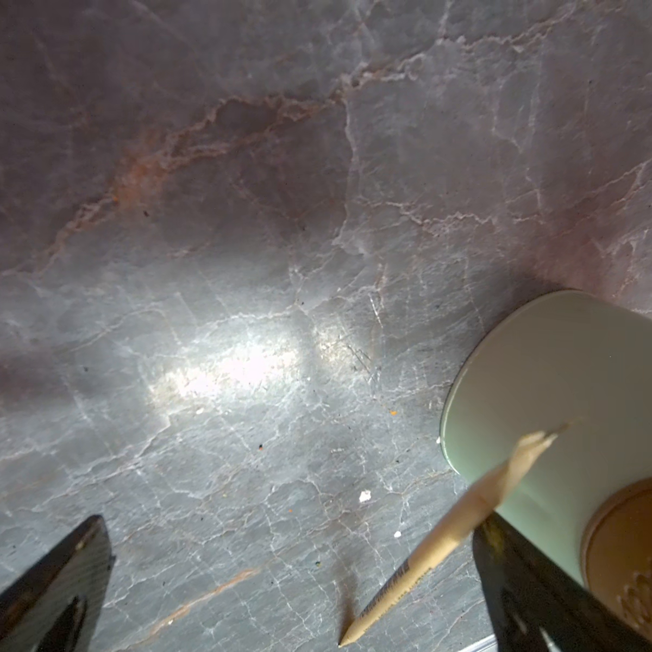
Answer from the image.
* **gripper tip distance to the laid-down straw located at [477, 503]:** 4.8 cm
